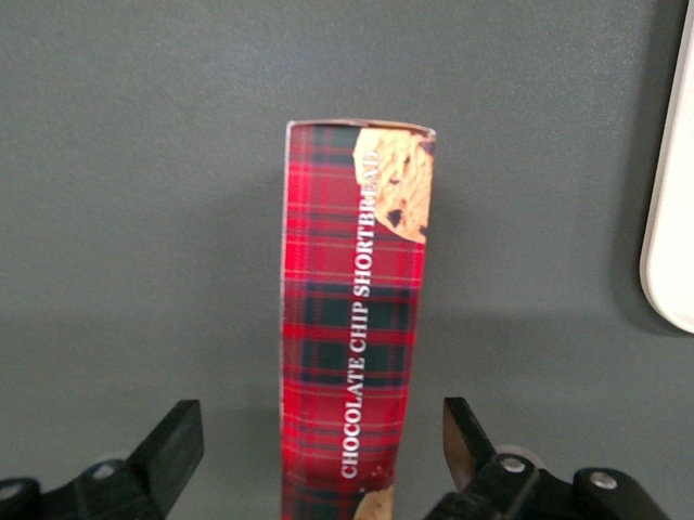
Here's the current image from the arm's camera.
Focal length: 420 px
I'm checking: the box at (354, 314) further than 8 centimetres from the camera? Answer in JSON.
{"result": true}

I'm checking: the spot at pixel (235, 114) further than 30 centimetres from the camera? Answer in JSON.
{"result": false}

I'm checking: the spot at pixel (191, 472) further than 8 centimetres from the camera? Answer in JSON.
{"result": true}

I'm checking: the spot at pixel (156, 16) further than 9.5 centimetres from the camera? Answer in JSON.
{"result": true}

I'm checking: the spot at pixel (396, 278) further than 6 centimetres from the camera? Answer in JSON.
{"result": true}

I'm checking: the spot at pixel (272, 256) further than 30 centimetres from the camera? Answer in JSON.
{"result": false}

